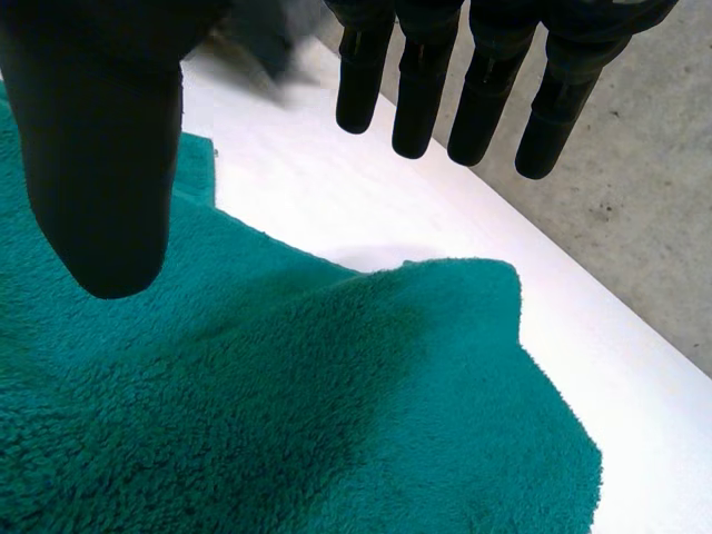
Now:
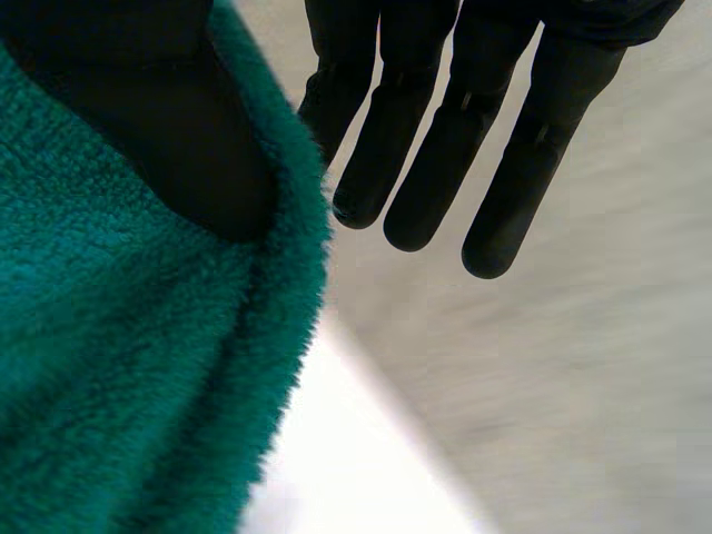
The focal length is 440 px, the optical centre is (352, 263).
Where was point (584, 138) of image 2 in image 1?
out of view
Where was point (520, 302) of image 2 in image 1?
[658, 82]
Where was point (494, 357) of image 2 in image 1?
[633, 138]
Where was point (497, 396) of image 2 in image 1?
[637, 172]
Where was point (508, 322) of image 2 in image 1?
[647, 103]
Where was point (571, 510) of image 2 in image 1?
[708, 250]
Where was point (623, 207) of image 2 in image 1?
out of view
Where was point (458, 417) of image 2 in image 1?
[600, 197]
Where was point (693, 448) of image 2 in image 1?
out of view
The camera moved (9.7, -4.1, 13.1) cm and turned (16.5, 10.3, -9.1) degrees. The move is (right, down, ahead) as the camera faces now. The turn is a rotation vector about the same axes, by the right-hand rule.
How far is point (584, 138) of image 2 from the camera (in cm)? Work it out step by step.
Match in image 1: out of view, so can't triangulate
Estimated depth ≈ 44.3 cm
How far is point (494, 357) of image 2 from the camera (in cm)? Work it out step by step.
Match in image 1: (633, 138)
Lens distortion: small
Without the rotation = (633, 138) rotated by (-16.5, -10.3, 9.1) degrees = (532, 307)
Shift in y = 307 − 357 = -50 px
Pixels from centre = 307 − 263 = 44 px
Depth = (focal length × move down − pixels from centre × move ahead) ÷ shift = (440 × (-4.1) − 44 × 13.1) ÷ (-50) = (-1804 − 576.4) ÷ (-50) = -2380.4 ÷ (-50) = 47.6 cm
